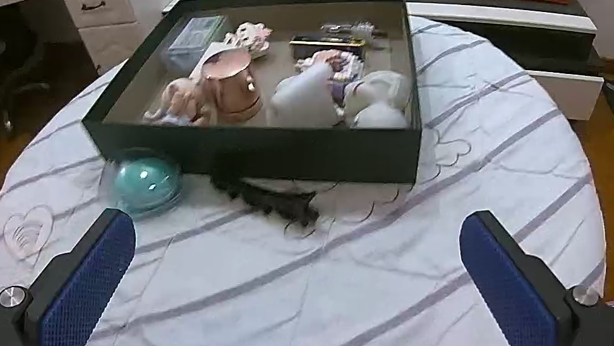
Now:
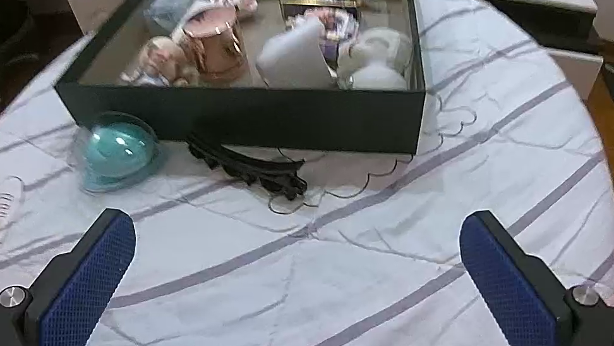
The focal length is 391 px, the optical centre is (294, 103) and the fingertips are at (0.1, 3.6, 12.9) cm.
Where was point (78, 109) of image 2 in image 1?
[105, 145]
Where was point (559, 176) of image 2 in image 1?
[548, 199]
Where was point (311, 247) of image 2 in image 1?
[323, 267]
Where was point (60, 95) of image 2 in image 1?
[88, 132]
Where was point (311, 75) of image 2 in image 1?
[320, 115]
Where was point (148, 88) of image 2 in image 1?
[170, 127]
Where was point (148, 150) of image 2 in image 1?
[173, 182]
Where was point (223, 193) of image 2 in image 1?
[243, 222]
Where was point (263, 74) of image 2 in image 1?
[276, 114]
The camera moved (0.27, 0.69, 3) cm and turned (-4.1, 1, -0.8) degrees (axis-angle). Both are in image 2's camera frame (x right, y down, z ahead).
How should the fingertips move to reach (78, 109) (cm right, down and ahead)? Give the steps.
Same point in image 1: (105, 145)
Lens distortion: too large to triangulate
Depth ≈ 28.4 cm
Right of the camera ≈ -17.7 cm
Down from the camera ≈ 0.5 cm
From the fingertips = (right, down, depth) - fingertips = (-17.7, 0.5, 28.4) - (0.1, 3.6, 12.9) = (-17.8, -3.1, 15.5) cm
Between the fingers? no
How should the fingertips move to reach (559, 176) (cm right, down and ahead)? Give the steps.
Same point in image 1: (548, 199)
Lens distortion: too large to triangulate
Depth ≈ 21.6 cm
Right of the camera ≈ 17.9 cm
Down from the camera ≈ 4.9 cm
From the fingertips = (right, down, depth) - fingertips = (17.9, 4.9, 21.6) - (0.1, 3.6, 12.9) = (17.8, 1.3, 8.7) cm
Between the fingers? no
